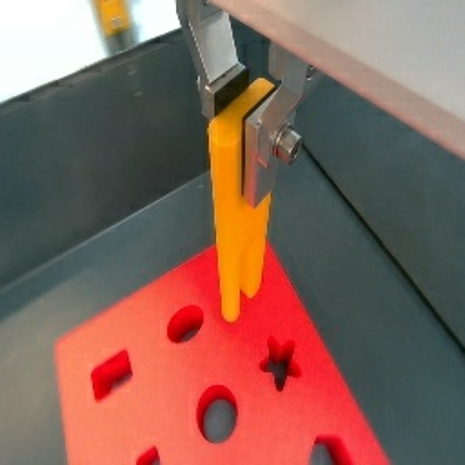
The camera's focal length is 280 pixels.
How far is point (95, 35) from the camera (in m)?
0.365
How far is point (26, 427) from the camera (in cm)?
28.8
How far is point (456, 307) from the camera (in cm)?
30.3
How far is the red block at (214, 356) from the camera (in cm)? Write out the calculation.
Real span ~ 25.7 cm
Edges: (57, 356), (329, 356)
Apparent span = 329 - 57 = 272 px
Depth = focal length * real span / apparent span = 280 * 25.7 / 272 = 26.5 cm
